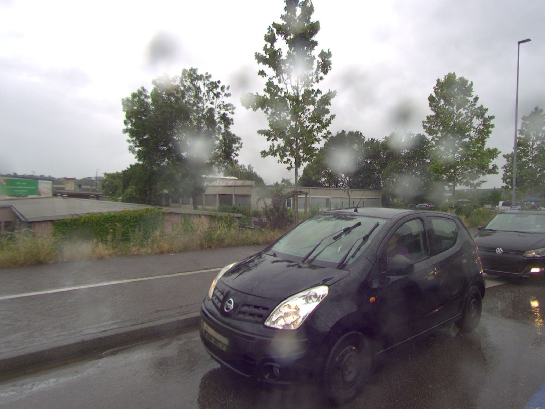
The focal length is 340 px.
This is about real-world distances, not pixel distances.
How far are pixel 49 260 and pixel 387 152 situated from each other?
208ft

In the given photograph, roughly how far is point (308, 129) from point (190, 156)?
26.7 meters

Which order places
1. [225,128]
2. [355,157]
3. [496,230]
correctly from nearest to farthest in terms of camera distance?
1. [496,230]
2. [225,128]
3. [355,157]

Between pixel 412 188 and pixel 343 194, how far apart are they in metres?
12.6

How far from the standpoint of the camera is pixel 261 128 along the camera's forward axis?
513 inches

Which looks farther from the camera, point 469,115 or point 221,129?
point 221,129

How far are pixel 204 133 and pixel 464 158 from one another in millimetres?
24975

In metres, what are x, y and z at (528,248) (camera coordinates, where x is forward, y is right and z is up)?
(6.42, 4.91, -0.81)

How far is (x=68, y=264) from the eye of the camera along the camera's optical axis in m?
6.72

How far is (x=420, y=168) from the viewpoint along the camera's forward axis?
5997 cm

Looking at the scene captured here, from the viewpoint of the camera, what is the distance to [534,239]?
658cm

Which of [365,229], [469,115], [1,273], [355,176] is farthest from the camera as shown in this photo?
[355,176]

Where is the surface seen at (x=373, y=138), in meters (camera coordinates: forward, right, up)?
(74.52, 22.23, 13.89)

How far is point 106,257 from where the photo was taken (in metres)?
7.43

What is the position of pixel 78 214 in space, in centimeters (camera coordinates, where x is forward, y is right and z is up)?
(1745, -955, -48)

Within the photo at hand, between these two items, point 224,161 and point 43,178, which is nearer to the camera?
point 224,161

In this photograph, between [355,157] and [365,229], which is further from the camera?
[355,157]

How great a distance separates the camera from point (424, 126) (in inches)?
797

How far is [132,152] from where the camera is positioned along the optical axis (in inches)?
1358

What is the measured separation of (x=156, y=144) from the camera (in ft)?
103

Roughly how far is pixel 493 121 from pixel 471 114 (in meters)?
1.25

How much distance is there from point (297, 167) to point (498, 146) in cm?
1437

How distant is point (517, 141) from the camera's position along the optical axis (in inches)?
1061
